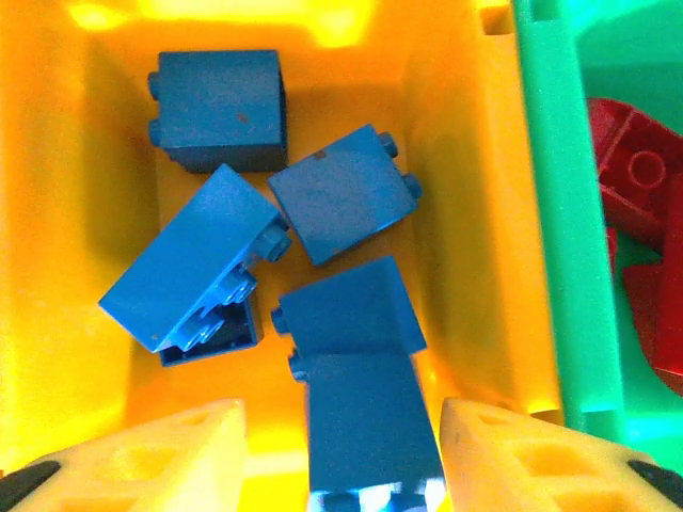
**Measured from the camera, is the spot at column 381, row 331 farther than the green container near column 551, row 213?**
yes

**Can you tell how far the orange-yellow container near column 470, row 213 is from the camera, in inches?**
4.0

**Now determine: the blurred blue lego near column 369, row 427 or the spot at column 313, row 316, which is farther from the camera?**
spot at column 313, row 316

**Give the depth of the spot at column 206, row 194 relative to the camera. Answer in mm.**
106

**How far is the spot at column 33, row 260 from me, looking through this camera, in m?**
0.091

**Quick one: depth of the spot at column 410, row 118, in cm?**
15.5

